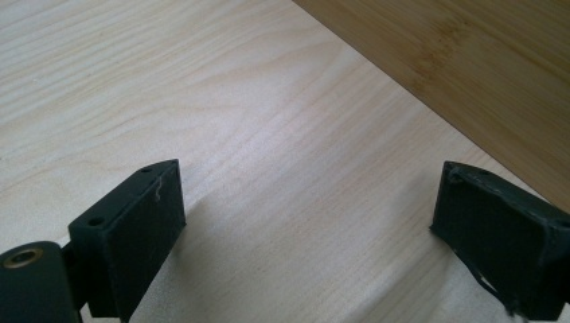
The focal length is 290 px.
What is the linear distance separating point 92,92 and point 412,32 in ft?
0.437

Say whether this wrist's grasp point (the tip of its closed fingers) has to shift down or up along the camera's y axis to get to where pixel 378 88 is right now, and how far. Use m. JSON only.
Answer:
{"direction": "up", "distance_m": 0.039}

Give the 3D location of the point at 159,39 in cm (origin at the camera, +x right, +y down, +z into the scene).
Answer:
(-6.1, -5.9, 14.0)

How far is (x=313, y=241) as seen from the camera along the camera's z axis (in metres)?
0.096

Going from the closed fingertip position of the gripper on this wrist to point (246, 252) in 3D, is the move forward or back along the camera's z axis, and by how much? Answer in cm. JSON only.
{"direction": "back", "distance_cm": 1.9}

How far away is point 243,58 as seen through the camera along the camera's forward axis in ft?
0.440

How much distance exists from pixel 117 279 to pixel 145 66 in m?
0.103

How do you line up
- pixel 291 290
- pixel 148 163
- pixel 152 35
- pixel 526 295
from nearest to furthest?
1. pixel 526 295
2. pixel 291 290
3. pixel 148 163
4. pixel 152 35

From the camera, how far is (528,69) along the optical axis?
0.276 feet

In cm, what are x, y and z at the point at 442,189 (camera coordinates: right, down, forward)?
(4.6, 0.8, 8.5)

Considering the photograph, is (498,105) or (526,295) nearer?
(526,295)

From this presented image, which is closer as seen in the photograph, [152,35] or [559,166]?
[559,166]

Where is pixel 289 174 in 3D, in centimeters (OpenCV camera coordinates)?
(0.2, 0.5, 10.8)

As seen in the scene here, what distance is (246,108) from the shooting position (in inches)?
4.77

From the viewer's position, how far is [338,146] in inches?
4.45

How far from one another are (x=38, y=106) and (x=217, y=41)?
8.1 cm

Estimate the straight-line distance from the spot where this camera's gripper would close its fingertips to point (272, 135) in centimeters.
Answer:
2.3

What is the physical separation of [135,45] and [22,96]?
0.170 ft

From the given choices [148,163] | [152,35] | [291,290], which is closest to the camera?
[291,290]

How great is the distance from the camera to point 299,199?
0.338 ft

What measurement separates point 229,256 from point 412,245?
60 mm

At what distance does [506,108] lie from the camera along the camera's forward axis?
0.095 metres

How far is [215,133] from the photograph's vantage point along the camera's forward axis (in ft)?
0.380

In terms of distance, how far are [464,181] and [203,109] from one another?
9.6cm

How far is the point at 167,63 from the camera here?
13.3cm

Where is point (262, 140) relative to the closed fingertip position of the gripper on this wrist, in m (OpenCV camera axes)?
(-0.018, -0.016, 0.001)
